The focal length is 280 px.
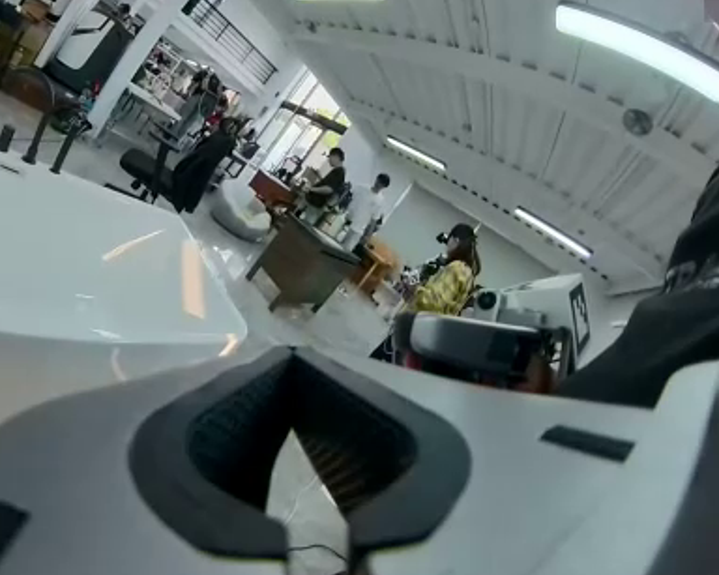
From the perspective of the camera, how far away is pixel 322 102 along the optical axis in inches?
162.09

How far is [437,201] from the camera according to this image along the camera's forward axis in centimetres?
484.5

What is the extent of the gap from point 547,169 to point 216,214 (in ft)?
12.633

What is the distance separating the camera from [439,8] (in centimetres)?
151.1

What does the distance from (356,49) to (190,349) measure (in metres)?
3.254

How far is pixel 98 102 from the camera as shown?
1636mm

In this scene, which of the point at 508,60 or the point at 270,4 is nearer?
the point at 508,60

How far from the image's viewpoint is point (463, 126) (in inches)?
123.14

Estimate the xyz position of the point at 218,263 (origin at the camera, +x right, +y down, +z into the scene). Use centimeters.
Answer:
(-119.8, -16.8, 221.9)

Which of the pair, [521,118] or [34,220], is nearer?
[34,220]

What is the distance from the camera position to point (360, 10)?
1909 mm

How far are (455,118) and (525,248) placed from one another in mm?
2588

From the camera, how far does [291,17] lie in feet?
7.954

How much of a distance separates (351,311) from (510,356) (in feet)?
11.741

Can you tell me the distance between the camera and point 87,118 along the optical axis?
5.104 ft

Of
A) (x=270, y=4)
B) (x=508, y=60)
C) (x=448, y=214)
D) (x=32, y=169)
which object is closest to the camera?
(x=32, y=169)

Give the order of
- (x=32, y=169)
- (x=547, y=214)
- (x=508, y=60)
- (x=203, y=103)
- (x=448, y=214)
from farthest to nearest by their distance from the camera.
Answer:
(x=448, y=214), (x=547, y=214), (x=203, y=103), (x=508, y=60), (x=32, y=169)

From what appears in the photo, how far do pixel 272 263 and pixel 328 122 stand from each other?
10.414ft

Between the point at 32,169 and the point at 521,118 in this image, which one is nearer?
the point at 32,169

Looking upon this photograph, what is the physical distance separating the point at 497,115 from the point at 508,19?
1.252 m

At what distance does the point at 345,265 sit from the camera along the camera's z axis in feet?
8.486

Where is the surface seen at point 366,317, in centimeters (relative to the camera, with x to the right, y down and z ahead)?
(9.2, 40.7, 396.9)

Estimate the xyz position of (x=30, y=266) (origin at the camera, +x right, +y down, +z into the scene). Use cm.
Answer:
(-101.6, 1.7, 52.9)
